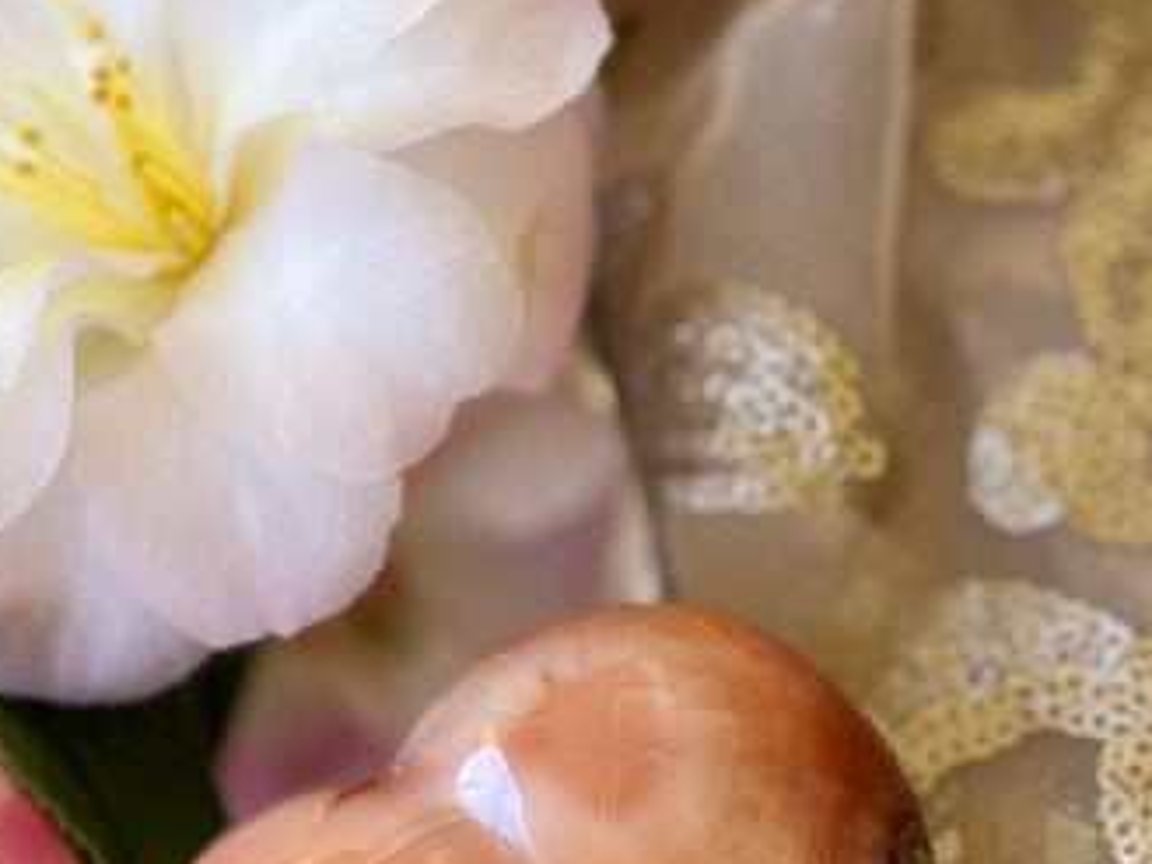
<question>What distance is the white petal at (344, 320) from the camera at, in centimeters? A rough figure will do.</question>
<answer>29 centimeters</answer>
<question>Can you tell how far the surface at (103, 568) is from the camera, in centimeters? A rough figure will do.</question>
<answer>30 centimeters</answer>
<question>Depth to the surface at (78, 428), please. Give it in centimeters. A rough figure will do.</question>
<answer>29 centimeters</answer>
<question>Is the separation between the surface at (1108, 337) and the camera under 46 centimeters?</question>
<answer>yes</answer>
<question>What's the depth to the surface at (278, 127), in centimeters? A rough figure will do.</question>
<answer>29 centimeters</answer>
